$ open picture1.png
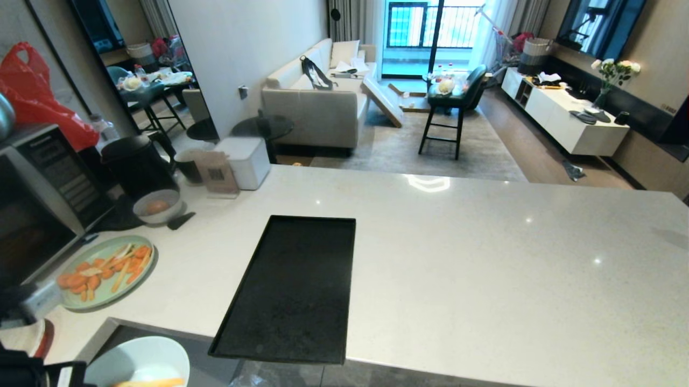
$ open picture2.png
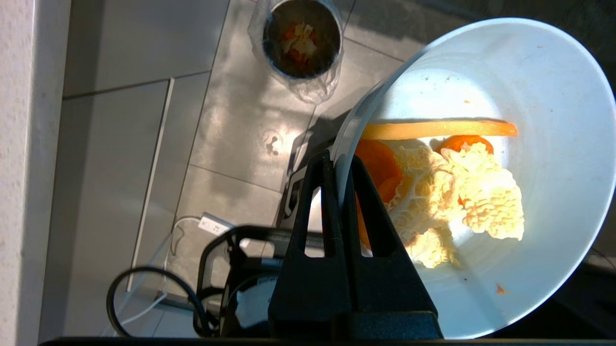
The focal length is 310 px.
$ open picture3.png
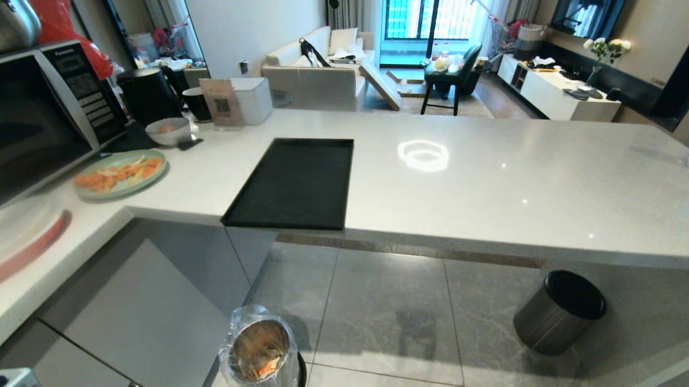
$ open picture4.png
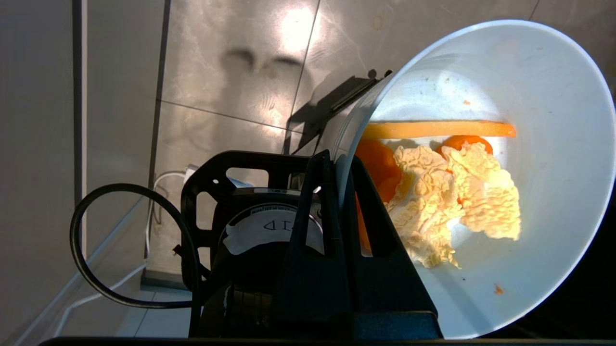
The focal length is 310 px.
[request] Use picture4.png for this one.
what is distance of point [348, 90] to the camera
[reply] The depth is 927 mm.
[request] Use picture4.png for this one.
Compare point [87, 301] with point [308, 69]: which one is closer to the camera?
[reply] Going with point [87, 301].
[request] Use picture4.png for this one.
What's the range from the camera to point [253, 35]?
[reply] It's about 852 mm away.
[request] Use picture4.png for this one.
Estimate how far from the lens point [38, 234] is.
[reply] Point [38, 234] sits about 434 mm away.
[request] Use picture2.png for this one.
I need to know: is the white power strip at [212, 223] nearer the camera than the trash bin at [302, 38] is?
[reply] no
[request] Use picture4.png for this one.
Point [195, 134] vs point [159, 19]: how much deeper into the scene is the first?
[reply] Roughly 223 mm farther from the camera.
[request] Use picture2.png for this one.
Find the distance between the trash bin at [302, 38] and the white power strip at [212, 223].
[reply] Around 750 mm.
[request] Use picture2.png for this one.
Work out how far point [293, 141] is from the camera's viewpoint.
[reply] Around 1150 mm.
